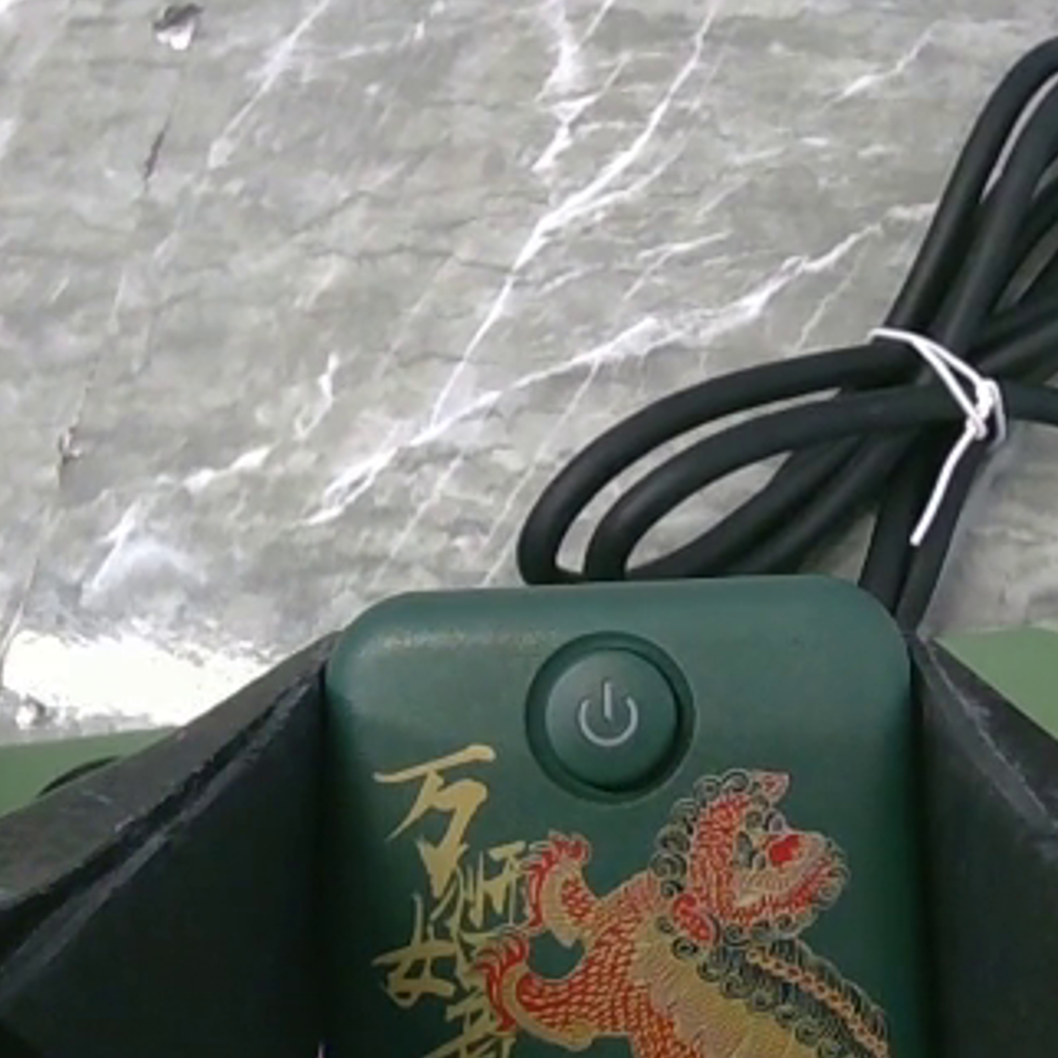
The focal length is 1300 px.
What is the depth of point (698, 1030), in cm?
10.9
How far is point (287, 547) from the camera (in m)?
0.258
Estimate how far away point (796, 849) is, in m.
0.111
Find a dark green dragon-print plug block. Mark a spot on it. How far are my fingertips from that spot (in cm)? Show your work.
Where the fingertips would meet: pixel (625, 672), depth ≈ 14.9 cm
Dark green dragon-print plug block: pixel (629, 911), depth ≈ 10.9 cm
Ahead = object depth − fingertip depth = 10.9 − 14.9 = -4.0 cm
Right of the fingertips ≈ 0.2 cm
Down from the fingertips ≈ 1.5 cm
Distance = √(ahead² + right² + down²) = √((-4.0)² + 0.2² + 1.5²) = 4.3 cm
